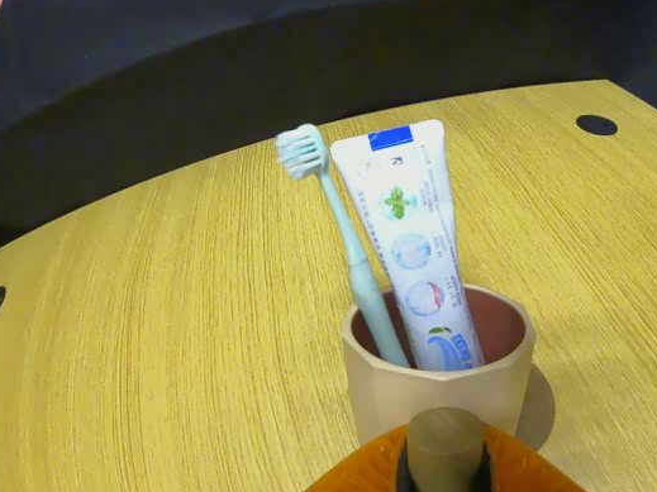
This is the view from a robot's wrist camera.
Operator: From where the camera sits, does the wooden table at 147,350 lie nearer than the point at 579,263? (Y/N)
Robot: N.
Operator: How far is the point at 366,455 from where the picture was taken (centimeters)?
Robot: 11.3
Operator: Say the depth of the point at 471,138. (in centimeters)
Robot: 47.5
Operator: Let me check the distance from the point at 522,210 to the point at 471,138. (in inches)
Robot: 5.8
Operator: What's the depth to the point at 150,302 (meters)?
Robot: 0.424
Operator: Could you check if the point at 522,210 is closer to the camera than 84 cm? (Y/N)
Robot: Y.
